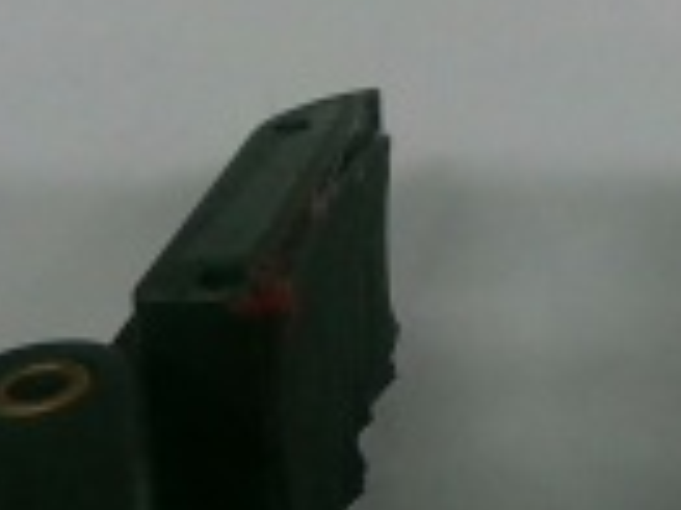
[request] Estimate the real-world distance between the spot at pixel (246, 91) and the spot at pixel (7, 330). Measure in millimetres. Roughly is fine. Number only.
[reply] 36
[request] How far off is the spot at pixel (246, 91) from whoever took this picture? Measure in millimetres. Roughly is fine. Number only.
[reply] 130
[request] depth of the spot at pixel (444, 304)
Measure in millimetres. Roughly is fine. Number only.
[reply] 115
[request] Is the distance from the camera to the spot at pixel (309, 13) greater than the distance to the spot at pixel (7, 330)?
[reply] Yep
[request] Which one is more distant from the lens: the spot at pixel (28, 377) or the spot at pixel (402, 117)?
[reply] spot at pixel (402, 117)
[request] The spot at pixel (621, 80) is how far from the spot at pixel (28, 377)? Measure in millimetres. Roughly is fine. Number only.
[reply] 83
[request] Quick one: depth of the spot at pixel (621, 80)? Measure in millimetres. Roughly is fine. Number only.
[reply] 132
